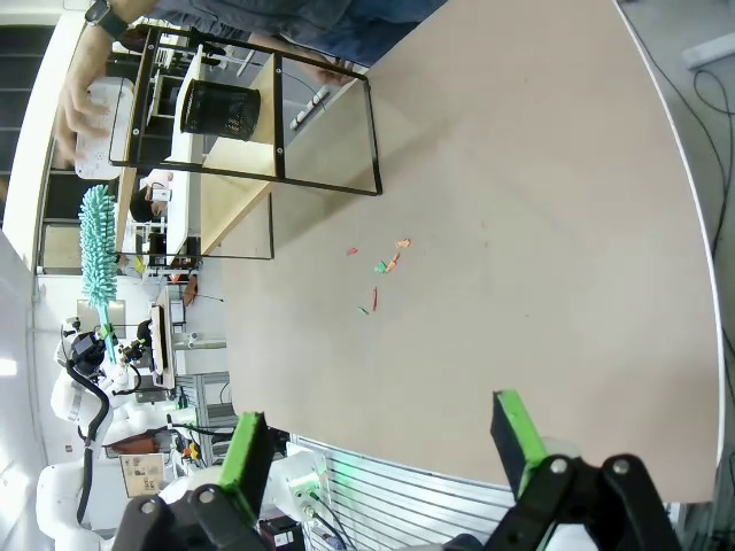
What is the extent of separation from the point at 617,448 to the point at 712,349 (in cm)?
12.1

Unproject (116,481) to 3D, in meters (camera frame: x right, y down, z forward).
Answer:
(-3.568, 2.813, 4.611)

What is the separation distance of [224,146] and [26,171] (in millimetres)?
5316

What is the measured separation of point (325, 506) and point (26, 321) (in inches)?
216.93

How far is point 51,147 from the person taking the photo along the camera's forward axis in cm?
419.7

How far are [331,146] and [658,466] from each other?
0.655 metres

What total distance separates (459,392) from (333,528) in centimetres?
68.3

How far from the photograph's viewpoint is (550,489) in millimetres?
82

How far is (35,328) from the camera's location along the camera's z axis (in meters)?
4.397

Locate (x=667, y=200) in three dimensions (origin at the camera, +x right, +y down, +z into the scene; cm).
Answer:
(23.8, -6.6, 26.3)

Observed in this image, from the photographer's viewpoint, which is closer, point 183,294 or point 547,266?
point 547,266

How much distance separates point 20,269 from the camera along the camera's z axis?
12.936 feet

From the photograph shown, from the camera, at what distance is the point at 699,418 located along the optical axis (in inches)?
9.28

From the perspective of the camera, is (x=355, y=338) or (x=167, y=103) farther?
(x=167, y=103)

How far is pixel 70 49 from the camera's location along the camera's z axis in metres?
3.884

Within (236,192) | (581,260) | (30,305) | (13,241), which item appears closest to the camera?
(581,260)

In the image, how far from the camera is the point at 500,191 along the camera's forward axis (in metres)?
0.408

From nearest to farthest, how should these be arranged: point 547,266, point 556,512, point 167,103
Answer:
point 556,512, point 547,266, point 167,103

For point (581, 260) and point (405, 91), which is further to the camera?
point (405, 91)

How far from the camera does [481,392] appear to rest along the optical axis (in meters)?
0.427

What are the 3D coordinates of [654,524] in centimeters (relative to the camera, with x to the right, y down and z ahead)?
(6.2, 5.2, 6.3)

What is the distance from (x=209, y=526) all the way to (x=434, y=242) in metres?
0.435

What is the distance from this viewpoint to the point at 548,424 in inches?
14.02
